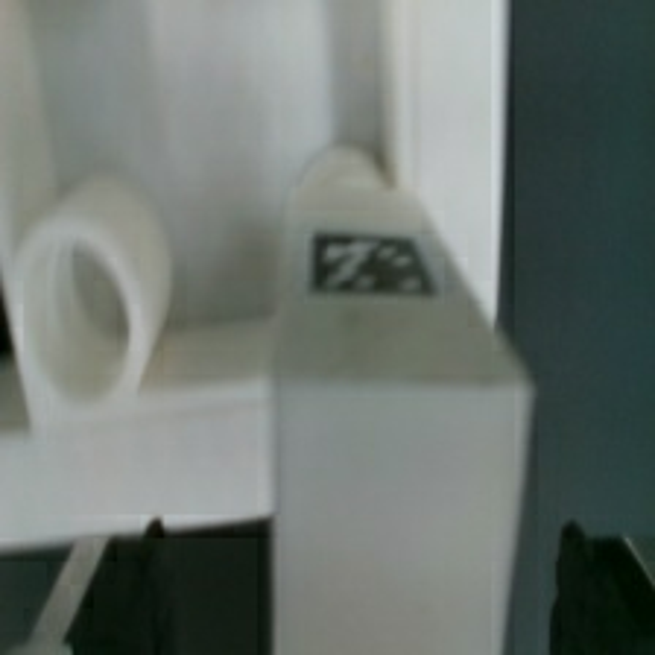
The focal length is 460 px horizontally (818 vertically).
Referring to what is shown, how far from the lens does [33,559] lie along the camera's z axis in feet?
0.53

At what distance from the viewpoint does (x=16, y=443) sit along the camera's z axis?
4.88 inches

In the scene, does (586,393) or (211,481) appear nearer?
(211,481)

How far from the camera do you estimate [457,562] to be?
6.4cm

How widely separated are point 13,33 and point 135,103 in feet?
0.10

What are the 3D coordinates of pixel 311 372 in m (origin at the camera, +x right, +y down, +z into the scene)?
(-0.003, 0.004, 0.060)

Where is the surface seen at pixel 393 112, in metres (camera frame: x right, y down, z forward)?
(0.016, -0.030, 0.118)

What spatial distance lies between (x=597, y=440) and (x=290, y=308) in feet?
0.46

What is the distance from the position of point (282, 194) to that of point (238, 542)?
7.5 centimetres

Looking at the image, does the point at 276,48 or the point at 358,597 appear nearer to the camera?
the point at 358,597

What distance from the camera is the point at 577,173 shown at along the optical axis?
14.5 centimetres

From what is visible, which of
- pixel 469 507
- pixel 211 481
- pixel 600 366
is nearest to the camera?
pixel 469 507

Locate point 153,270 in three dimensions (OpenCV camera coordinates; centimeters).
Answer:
(-5.0, -0.8, 12.9)

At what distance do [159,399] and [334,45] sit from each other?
0.241 ft

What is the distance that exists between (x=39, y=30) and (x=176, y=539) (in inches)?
3.93

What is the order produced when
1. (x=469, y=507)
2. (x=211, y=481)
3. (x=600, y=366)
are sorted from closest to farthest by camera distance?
(x=469, y=507)
(x=211, y=481)
(x=600, y=366)

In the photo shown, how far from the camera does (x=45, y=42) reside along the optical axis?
0.13 meters

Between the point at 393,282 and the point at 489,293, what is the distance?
2.01 inches

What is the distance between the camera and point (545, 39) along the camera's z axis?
0.443 ft

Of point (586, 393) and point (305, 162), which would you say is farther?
point (586, 393)

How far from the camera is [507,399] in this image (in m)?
0.06

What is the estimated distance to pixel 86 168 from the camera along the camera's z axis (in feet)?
0.44

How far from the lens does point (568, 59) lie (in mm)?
137
